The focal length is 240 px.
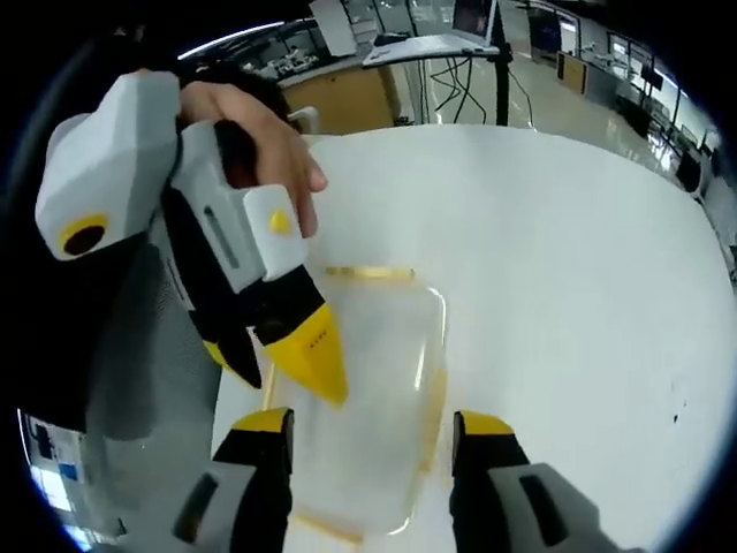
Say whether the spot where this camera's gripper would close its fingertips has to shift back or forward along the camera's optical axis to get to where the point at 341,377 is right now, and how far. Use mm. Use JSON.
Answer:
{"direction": "back", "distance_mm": 24}

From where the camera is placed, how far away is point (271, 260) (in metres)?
0.074

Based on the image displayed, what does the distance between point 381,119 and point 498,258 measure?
5.814 ft

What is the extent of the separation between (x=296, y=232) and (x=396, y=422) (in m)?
0.173

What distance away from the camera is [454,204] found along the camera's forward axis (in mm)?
265

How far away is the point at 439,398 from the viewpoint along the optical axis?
18.5 centimetres

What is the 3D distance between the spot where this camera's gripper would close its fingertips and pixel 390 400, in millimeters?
76

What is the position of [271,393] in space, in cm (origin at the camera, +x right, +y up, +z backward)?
(-10.2, -10.1, -22.3)

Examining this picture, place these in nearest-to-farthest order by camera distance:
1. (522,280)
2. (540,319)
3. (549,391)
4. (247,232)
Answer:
1. (247,232)
2. (549,391)
3. (540,319)
4. (522,280)

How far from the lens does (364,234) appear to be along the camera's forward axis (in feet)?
0.915

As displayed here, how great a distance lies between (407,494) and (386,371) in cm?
11.7

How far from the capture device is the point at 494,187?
264 mm

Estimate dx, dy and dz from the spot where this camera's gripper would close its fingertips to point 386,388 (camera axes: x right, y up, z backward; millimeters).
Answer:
(3, -25, -72)

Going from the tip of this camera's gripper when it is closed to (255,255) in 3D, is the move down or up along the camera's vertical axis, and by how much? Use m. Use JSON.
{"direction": "up", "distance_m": 0.069}

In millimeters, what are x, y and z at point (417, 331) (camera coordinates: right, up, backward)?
(43, -32, -215)

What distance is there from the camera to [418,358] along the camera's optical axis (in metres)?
0.204

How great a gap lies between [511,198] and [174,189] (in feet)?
1.081

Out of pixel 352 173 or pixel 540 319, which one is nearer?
pixel 540 319

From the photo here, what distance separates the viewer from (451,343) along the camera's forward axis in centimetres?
20.1

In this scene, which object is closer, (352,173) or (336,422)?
(336,422)

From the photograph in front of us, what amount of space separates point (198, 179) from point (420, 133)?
1.360 ft

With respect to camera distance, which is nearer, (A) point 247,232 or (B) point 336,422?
(A) point 247,232

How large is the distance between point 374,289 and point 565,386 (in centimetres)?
21.2

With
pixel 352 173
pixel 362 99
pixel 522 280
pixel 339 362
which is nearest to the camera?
pixel 339 362

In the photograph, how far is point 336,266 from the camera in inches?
10.47

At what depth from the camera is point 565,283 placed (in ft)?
0.625

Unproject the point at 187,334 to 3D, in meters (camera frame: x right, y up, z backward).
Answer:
(-0.247, -0.053, -0.258)
